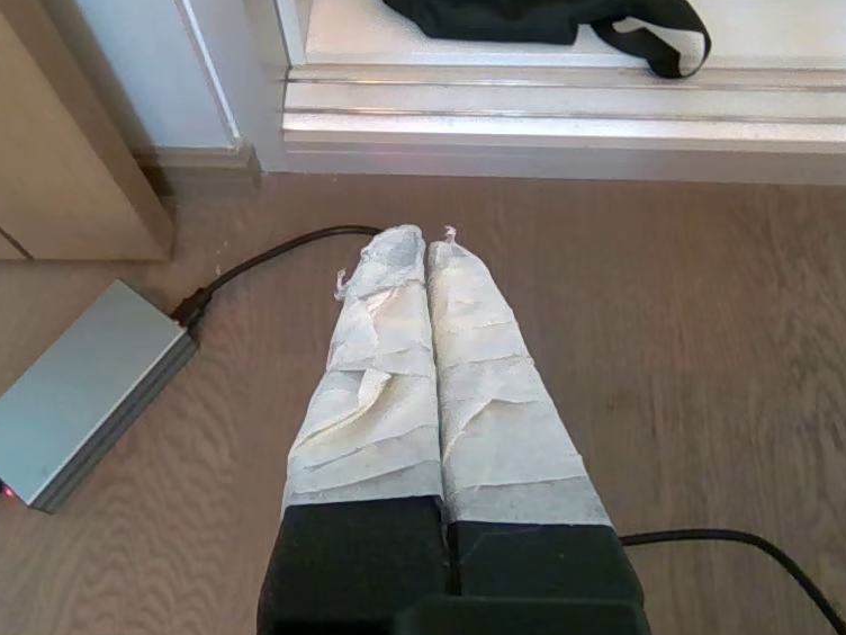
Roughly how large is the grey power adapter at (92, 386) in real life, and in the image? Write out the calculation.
Physical span ≈ 21.6 cm
Edge pixels: (2, 479), (163, 315)
Apparent span = √((163 − 2)² + (479 − 315)²) = 230 px
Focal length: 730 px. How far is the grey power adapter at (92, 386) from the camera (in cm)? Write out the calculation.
Depth = focal length × physical span ÷ apparent span = 730 × 21.6 ÷ 230 = 68.6 cm
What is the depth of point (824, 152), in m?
0.770
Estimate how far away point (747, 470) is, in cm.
69.6
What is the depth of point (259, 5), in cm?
70.0
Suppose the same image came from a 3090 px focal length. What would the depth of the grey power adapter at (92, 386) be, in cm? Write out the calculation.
Depth = focal length × physical span ÷ apparent span = 3090 × 21.6 ÷ 230 = 290.2 cm
